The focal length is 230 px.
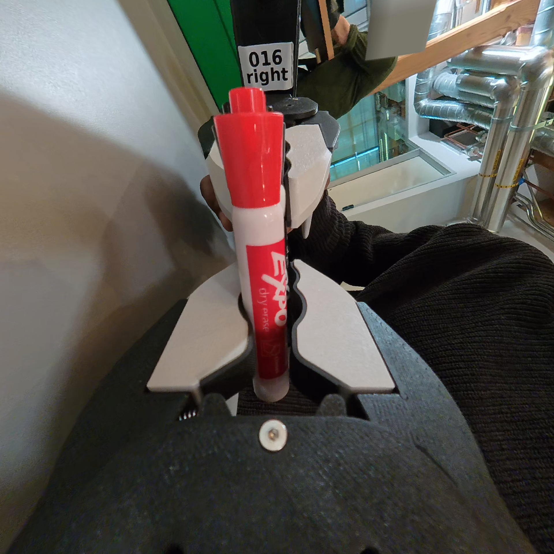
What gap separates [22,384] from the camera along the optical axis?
0.241 ft

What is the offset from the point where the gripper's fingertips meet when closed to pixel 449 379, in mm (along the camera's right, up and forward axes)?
(165, -106, 76)

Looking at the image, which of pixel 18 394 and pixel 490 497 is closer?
pixel 490 497

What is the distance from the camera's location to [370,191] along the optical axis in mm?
3499

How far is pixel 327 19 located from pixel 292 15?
152.8cm

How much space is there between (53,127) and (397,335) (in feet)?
0.550

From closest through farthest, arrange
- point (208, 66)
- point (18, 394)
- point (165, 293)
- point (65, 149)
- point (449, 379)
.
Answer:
point (18, 394)
point (65, 149)
point (165, 293)
point (449, 379)
point (208, 66)

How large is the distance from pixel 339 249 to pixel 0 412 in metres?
0.385

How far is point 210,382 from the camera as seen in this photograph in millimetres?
65

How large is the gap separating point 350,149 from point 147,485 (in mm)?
5865

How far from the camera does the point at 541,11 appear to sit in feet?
5.625

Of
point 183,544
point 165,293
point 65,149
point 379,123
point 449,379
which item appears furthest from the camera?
point 379,123

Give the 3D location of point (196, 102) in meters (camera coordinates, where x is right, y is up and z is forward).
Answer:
(-0.092, 0.199, 0.265)

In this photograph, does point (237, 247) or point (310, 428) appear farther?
point (237, 247)

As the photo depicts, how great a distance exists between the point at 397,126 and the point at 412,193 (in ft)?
6.948

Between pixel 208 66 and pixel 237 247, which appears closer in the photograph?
pixel 237 247

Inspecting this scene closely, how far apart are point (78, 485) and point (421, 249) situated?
1.261 ft

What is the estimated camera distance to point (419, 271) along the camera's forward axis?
1.040 ft

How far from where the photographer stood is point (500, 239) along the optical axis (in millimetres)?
298

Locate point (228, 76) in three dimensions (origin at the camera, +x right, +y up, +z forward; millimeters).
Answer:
(-64, 262, 304)

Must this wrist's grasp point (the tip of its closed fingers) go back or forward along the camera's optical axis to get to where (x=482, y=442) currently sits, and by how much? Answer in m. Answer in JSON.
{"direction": "forward", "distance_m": 0.039}

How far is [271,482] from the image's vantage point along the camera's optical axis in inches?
1.71

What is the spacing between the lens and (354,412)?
6.3 cm

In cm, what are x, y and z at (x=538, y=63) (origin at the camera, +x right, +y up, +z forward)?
(189.9, 154.9, 168.5)

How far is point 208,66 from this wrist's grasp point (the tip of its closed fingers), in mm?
317

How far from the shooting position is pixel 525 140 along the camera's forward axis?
1992 millimetres

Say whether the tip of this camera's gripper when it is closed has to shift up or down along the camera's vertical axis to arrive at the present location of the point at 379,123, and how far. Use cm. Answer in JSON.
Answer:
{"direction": "up", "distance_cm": 305.9}
